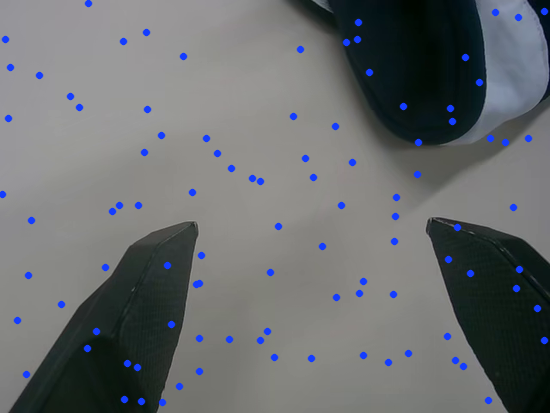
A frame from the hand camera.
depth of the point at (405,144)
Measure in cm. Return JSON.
{"answer_cm": 17.8}
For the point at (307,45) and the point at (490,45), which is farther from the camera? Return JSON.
{"answer": "point at (307,45)"}
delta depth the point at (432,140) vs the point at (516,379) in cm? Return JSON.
{"answer_cm": 9.4}
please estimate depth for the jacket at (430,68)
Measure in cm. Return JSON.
{"answer_cm": 16.1}
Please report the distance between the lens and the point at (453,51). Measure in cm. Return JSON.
{"answer_cm": 15.3}
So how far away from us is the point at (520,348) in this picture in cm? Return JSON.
{"answer_cm": 6.4}
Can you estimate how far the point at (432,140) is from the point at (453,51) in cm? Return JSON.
{"answer_cm": 4.1}
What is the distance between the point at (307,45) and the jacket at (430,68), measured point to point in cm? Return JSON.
{"answer_cm": 7.6}
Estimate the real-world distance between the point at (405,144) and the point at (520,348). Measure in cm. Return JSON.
{"answer_cm": 13.1}
